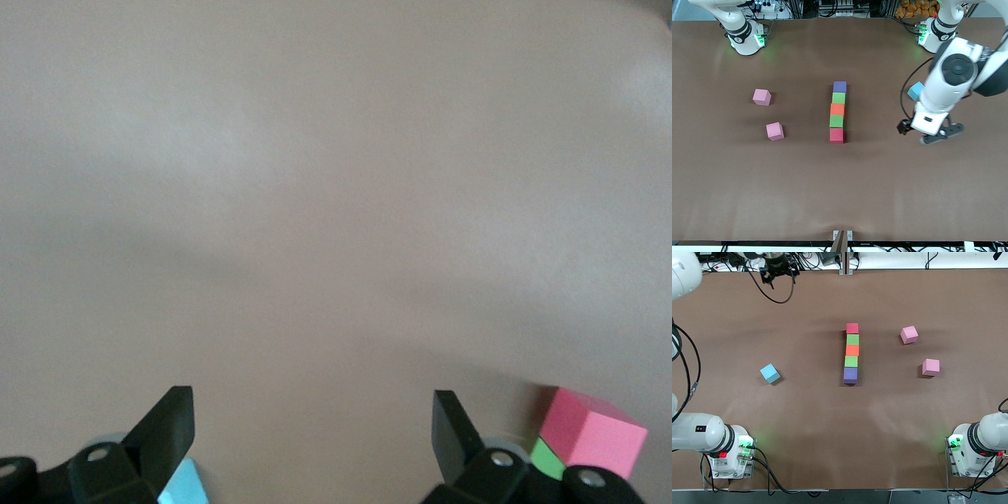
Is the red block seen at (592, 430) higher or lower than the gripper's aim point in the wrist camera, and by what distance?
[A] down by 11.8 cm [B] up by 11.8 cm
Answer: A
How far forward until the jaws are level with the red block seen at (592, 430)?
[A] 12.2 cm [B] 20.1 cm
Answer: B
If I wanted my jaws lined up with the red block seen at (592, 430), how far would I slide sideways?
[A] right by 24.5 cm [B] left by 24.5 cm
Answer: A
